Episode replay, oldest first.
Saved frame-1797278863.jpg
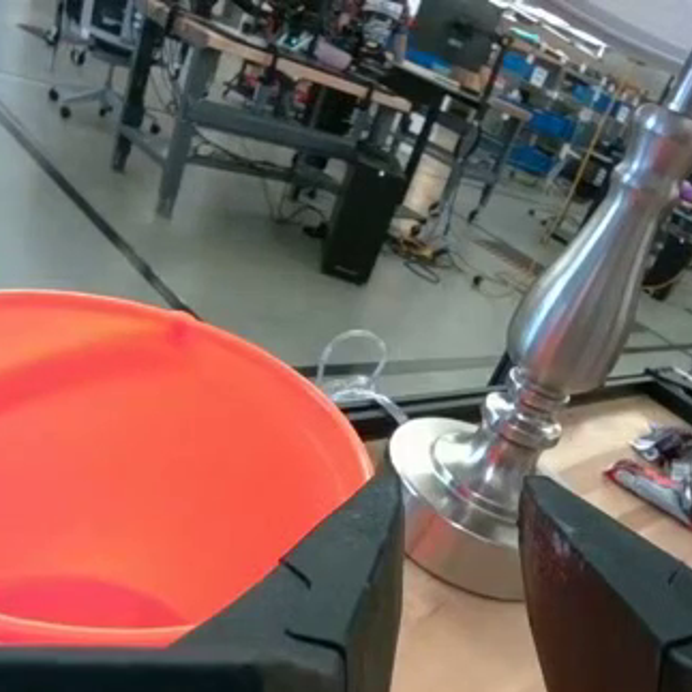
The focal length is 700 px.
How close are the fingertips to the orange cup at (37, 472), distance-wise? 19.9 centimetres
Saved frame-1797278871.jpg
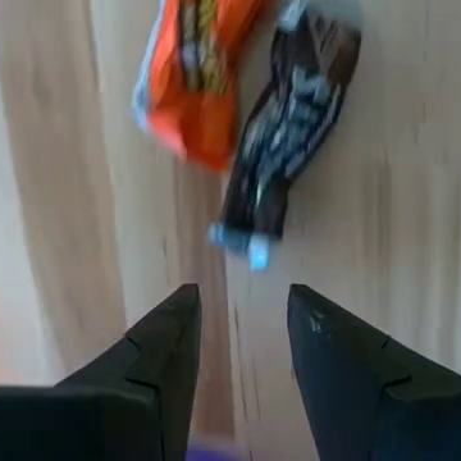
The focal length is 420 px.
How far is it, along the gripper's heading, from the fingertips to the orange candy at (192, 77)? 4.1 centimetres
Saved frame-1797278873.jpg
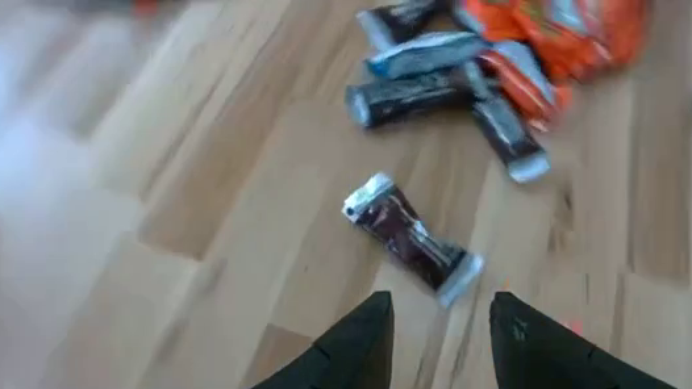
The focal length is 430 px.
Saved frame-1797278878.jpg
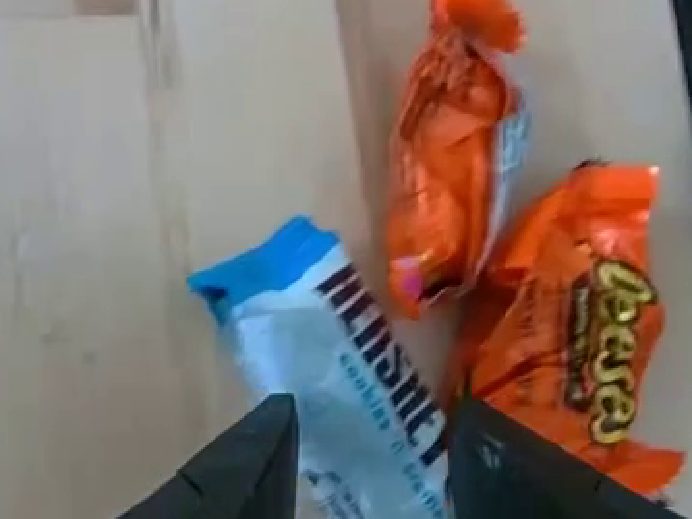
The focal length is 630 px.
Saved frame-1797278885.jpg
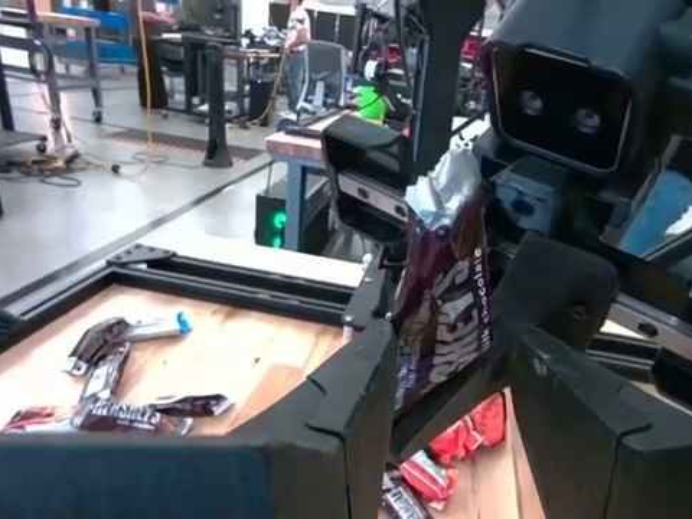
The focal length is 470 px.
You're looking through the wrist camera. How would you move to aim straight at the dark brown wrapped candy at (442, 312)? Left 0.4 centimetres, up 0.5 centimetres
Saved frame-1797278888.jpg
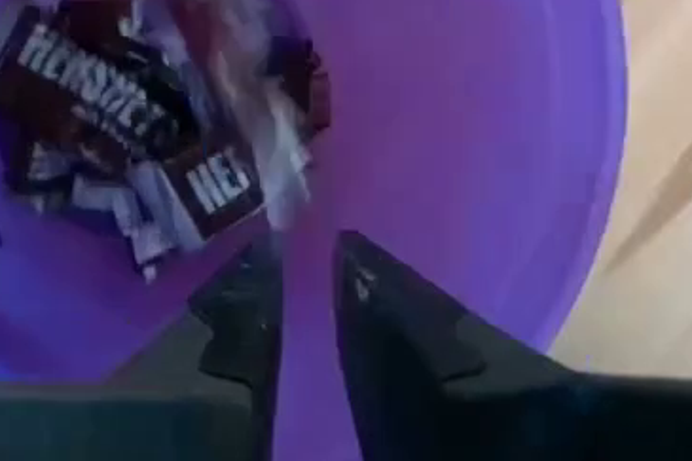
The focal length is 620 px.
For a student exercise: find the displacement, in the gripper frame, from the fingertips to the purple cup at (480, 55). Right 3.8 centimetres, up 3.0 centimetres, forward 3.5 centimetres
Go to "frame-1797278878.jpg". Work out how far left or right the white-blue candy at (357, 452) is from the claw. Left 0.4 centimetres
